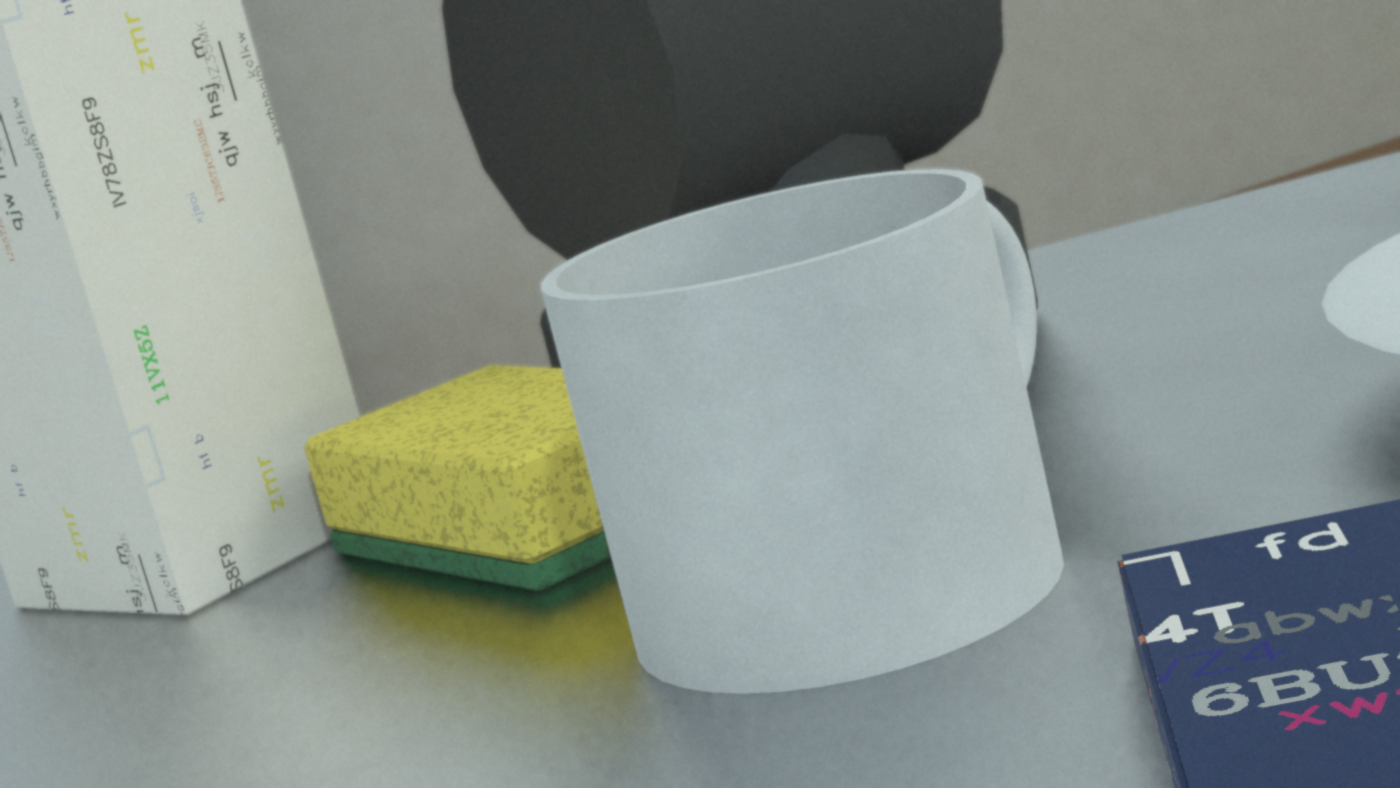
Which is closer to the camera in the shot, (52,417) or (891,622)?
(891,622)

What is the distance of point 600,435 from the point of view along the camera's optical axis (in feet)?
1.397

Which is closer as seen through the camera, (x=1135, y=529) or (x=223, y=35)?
(x=1135, y=529)

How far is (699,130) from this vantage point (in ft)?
1.874

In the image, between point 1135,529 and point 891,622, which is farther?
point 1135,529

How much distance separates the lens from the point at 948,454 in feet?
1.354

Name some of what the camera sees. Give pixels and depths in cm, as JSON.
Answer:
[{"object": "mug", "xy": [812, 429], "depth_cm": 40.4}]

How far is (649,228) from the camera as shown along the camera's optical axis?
47.3 cm

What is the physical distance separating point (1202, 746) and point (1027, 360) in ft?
0.608

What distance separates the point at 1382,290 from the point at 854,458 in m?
0.176

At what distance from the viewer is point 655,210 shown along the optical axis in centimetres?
58.7

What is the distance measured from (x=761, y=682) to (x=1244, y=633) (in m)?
0.099

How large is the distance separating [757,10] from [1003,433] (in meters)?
0.190

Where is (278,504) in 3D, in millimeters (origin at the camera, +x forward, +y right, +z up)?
(582, -106, -28)

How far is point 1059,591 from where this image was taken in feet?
1.422

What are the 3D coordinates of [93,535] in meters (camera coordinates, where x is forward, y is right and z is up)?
(0.572, -0.150, -0.035)

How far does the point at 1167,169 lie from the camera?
150.21 inches

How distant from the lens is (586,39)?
1.921ft
